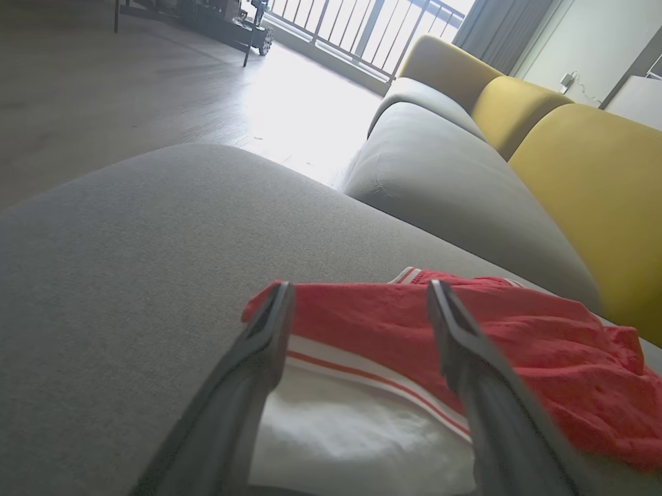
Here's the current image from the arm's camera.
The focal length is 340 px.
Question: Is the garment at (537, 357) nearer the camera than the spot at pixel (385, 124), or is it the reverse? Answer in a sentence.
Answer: Checking the garment at (537, 357) against the spot at pixel (385, 124), the one with less depth is the garment at (537, 357).

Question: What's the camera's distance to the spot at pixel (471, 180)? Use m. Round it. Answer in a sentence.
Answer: From the look of it, the spot at pixel (471, 180) is 0.80 metres from the camera.

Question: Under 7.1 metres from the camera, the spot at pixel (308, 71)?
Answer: yep

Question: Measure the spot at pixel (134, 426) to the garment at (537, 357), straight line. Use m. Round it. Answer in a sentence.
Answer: A straight line from the spot at pixel (134, 426) to the garment at (537, 357) would be 0.26 metres long.

